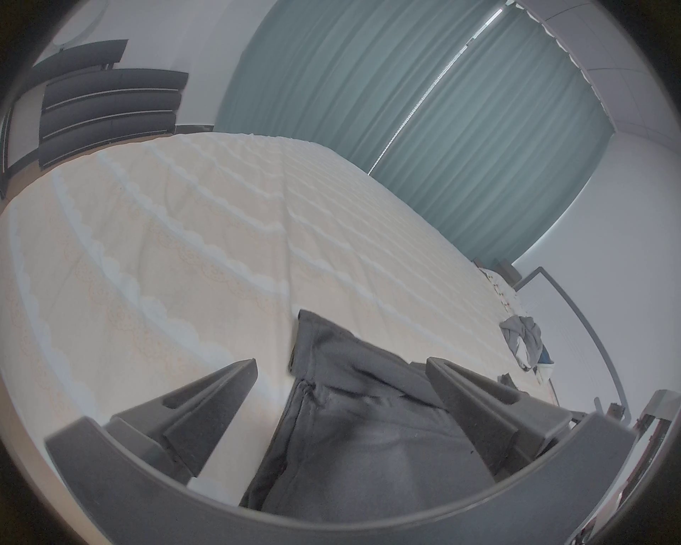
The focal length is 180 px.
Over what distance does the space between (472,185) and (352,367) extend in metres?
1.783

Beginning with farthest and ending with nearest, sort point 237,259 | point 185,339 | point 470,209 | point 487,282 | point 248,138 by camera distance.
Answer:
point 470,209, point 487,282, point 248,138, point 237,259, point 185,339

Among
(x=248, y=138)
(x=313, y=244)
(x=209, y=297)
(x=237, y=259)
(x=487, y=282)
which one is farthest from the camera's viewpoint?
(x=487, y=282)

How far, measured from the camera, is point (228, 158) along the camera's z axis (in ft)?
0.917

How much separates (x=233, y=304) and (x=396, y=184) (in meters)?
1.629

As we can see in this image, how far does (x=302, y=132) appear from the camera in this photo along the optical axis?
1.392 metres

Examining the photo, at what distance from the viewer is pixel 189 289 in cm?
11.8

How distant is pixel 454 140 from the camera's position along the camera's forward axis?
3.652ft

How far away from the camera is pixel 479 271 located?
3.972 ft

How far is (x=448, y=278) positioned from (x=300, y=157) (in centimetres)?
61.1

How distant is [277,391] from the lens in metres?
0.109

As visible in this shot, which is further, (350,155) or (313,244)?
(350,155)

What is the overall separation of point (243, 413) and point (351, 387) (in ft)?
0.273

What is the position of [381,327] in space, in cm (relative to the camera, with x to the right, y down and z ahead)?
(5.0, 6.6, 21.4)

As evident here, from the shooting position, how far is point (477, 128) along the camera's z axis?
3.253 feet

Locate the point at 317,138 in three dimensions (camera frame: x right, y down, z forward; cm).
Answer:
(-19.5, -118.0, 139.6)

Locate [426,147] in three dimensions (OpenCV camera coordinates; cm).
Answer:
(69.8, -100.5, 121.2)

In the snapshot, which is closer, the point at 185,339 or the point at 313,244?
the point at 185,339

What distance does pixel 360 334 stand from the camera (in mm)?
189

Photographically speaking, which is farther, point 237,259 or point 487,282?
point 487,282

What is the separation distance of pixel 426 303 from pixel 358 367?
235 mm

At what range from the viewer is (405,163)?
133.0cm

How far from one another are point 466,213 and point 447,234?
0.258m
